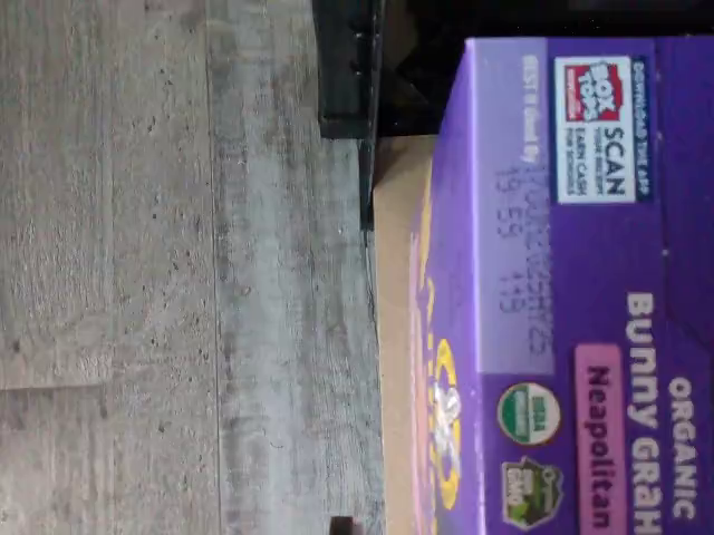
Q: i need the depth for pixel (267, 59)
(A) 0.262 m
(B) 0.916 m
(C) 0.603 m
(D) 0.397 m
A: D
Q: nearer the camera? pixel (405, 379) or pixel (599, 156)
(A) pixel (599, 156)
(B) pixel (405, 379)
A: A
Q: Work out how far pixel (182, 348) is from the camera's viewpoint.
(A) 0.193 m
(B) 0.098 m
(C) 0.378 m
A: C
Q: What's the camera depth reading for pixel (461, 126)?
(A) 0.281 m
(B) 0.124 m
(C) 0.187 m
(D) 0.423 m
A: B
